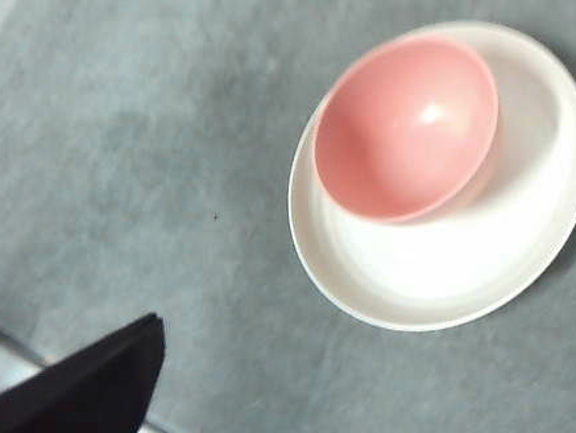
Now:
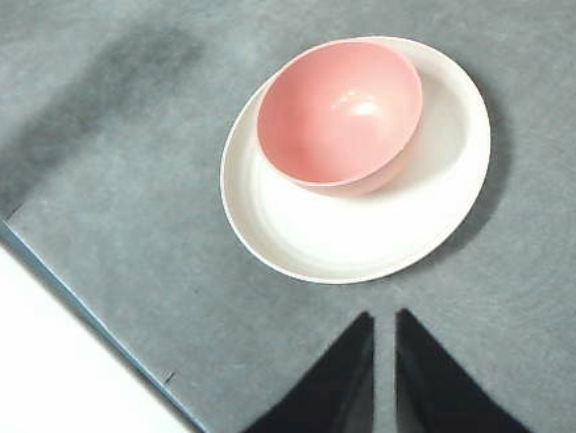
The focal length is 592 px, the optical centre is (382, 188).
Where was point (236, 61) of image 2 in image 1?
[179, 119]
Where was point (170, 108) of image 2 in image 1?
[135, 186]
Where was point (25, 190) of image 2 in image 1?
[35, 309]
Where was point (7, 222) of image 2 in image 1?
[28, 344]
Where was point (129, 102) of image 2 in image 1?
[100, 194]
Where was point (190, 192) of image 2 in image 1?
[171, 255]
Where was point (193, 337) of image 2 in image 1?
[208, 390]
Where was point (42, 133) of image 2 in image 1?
[37, 252]
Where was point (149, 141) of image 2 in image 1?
[125, 223]
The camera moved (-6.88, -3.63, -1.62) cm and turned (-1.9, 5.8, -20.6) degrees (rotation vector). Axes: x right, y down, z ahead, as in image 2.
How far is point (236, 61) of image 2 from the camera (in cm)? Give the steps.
Same point in image 1: (179, 119)
Lens distortion: small
Without the rotation = (179, 119) rotated by (1.9, -5.8, 20.6) degrees = (152, 15)
Parallax in x = 152 - 236 = -84 px
Pixels from centre = 152 - 382 = -230 px
Depth = (focal length * move right - pixels from centre * move ahead) / parallax = (592 * (-6.88) - (-230) * (-1.62)) / (-84) = (-4072.96 - 372.6) / (-84) = -4445.56 / (-84) = 52.9 cm
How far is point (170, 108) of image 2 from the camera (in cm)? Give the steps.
Same point in image 1: (135, 186)
Lens distortion: small
Without the rotation = (135, 186) rotated by (1.9, -5.8, 20.6) degrees = (83, 64)
Parallax in x = 83 - 170 = -87 px
Pixels from centre = 83 - 382 = -299 px
Depth = (focal length * move right - pixels from centre * move ahead) / parallax = (592 * (-6.88) - (-299) * (-1.62)) / (-87) = (-4072.96 - 484.38) / (-87) = -4557.34 / (-87) = 52.4 cm
